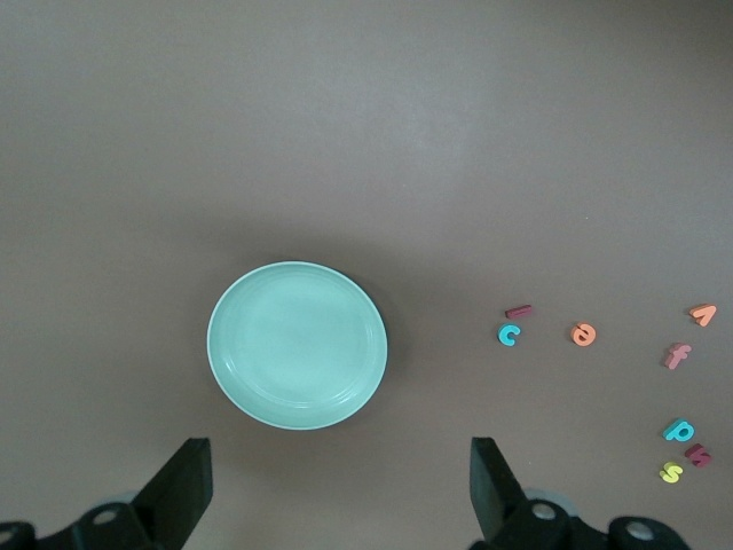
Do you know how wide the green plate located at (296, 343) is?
0.196 m
